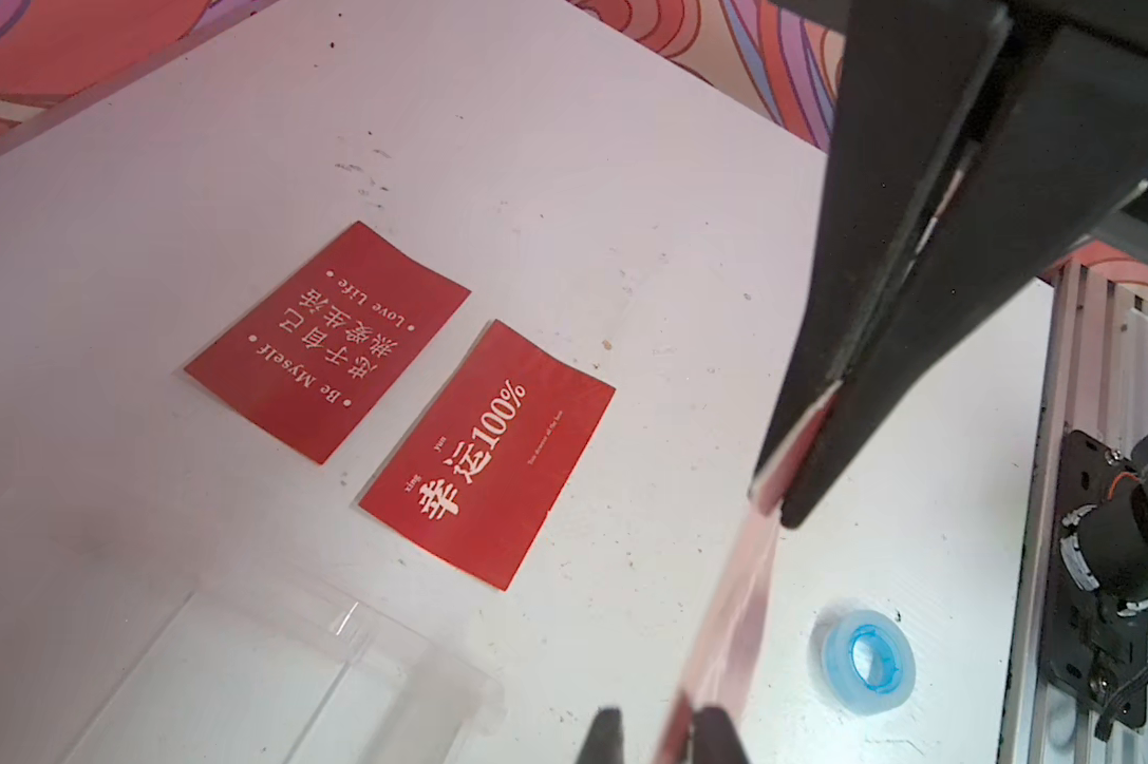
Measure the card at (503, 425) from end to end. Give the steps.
True span ≈ 14.0 cm
Edge pixels: (430, 551), (545, 353)
Span in pixels = sqrt((545 - 430)^2 + (551 - 353)^2) = 229 px
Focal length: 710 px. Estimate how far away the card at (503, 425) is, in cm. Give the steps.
Distance = focal length * true span / span in pixels = 710 * 14.0 / 229 = 43.4 cm
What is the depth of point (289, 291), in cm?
45.1
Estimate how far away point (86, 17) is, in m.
0.494
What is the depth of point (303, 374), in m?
0.425
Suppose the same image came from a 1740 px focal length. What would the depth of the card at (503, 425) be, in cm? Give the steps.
Distance = focal length * true span / span in pixels = 1740 * 14.0 / 229 = 106.4 cm
